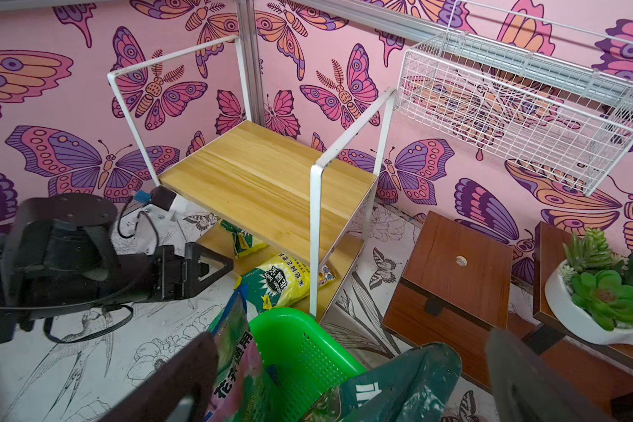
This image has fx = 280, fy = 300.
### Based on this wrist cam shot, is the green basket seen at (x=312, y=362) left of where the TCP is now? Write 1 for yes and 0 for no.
1

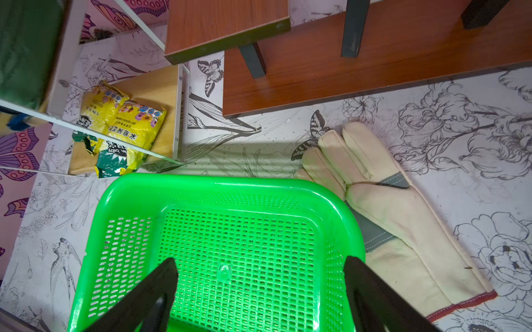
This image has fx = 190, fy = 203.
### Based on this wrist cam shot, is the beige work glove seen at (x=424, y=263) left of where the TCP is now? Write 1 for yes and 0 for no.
0

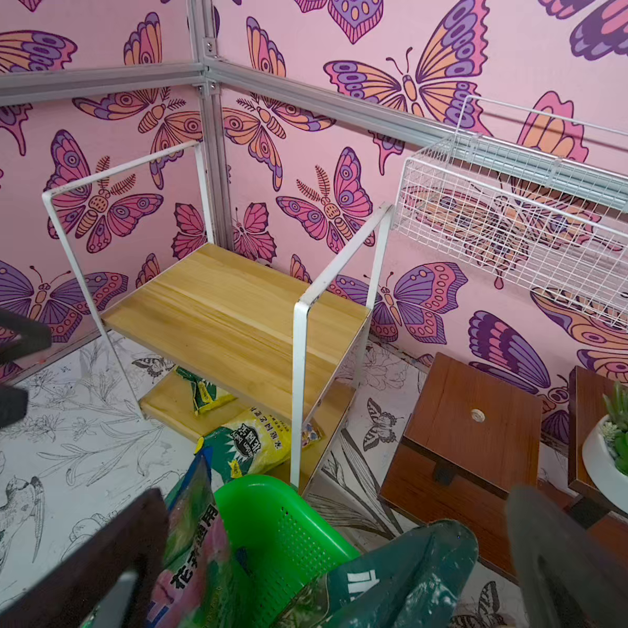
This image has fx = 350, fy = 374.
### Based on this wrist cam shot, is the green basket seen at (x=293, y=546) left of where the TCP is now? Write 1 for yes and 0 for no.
1

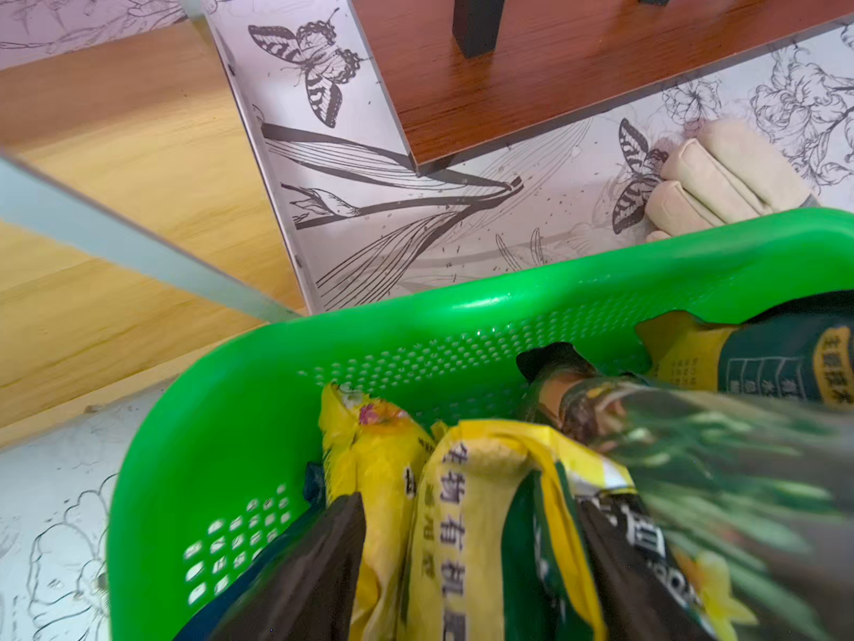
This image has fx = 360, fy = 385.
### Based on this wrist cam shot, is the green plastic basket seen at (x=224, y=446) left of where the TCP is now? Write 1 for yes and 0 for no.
1

